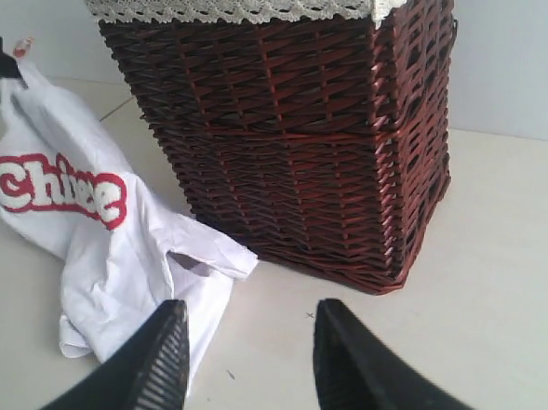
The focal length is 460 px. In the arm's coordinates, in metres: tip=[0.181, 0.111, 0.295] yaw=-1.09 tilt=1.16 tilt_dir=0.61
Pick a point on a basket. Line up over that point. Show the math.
Basket: at (300, 130)
Going straight down, the gripper lands: below the image
Offset right in the image: about 0.008 m
Offset up in the image: about 0.264 m
Image right, in the arm's axes = (cos(yaw), sin(yaw)) = (cos(-1.09), sin(-1.09)) = (0.462, -0.887)
Image up, in the arm's axes = (-sin(yaw), cos(yaw)) = (0.887, 0.462)
Move = offset right * image right + offset up * image up = 0.008 * (0.462, -0.887) + 0.264 * (0.887, 0.462) = (0.238, 0.115) m
New position = tip + move = (0.181, 0.111) + (0.238, 0.115) = (0.419, 0.226) m
Distance to move = sqrt(0.238^2 + 0.115^2) = 0.264 m
Lined up before moving (within 0.02 m)? 0.264 >= 0.02, so no
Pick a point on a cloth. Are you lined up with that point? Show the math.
Cloth: at (133, 270)
Going straight down, the gripper lands: below the image
Offset right in the image: about -0.220 m
Offset up in the image: about 0.267 m
Image right, in the arm's axes = (cos(yaw), sin(yaw)) = (cos(-1.09), sin(-1.09)) = (0.462, -0.887)
Image up, in the arm's axes = (-sin(yaw), cos(yaw)) = (0.887, 0.462)
Move = offset right * image right + offset up * image up = -0.220 * (0.462, -0.887) + 0.267 * (0.887, 0.462) = (0.135, 0.318) m
New position = tip + move = (0.181, 0.111) + (0.135, 0.318) = (0.316, 0.429) m
Distance to move = sqrt(0.135^2 + 0.318^2) = 0.345 m
Lined up (within 0.02 m)? 0.345 >= 0.02, so no
